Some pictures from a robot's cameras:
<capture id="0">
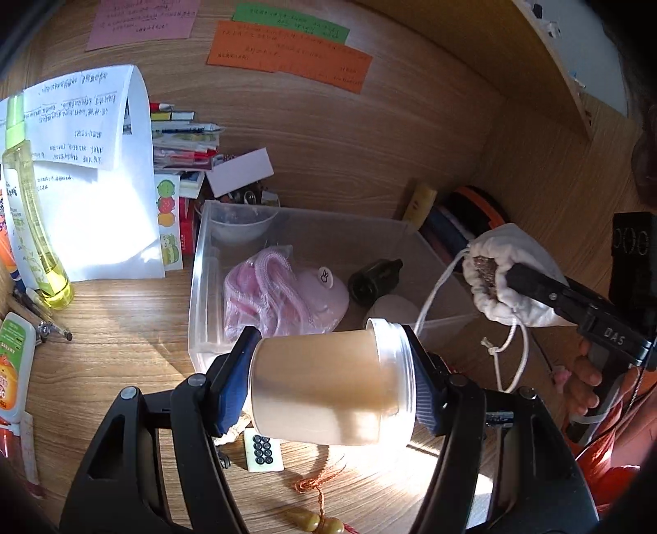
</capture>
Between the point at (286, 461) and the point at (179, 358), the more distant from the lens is the point at (179, 358).
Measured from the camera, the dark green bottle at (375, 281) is 10in away.
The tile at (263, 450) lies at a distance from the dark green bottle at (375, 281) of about 8in.
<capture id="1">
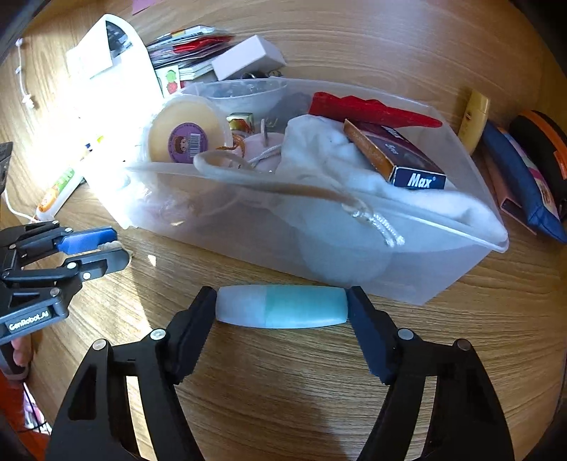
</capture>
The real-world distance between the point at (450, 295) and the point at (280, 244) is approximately 5in.
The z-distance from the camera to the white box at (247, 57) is 8in.
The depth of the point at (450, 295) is 4in.
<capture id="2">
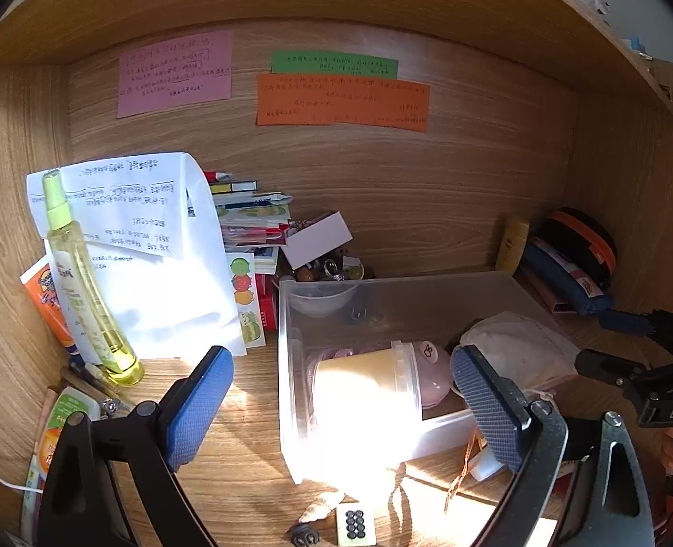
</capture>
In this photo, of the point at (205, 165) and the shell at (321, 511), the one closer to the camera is the shell at (321, 511).
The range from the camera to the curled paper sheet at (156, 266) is 9in.
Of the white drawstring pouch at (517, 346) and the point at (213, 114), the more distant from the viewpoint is the point at (213, 114).
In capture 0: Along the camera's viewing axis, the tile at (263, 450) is 5in out.
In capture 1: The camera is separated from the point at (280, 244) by 4in.
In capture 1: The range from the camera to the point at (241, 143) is 6in.
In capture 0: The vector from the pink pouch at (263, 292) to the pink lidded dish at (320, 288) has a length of 2in.
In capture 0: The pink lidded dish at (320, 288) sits 9in from the camera.
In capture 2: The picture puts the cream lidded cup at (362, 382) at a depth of 7in.
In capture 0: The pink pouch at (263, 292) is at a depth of 8in.
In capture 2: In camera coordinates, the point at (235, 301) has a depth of 10in.
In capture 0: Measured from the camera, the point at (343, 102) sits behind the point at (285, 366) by 8in.
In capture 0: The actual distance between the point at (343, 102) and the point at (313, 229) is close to 7in.
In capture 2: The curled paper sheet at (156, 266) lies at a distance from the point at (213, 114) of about 7in.
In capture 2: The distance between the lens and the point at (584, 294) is 11in.
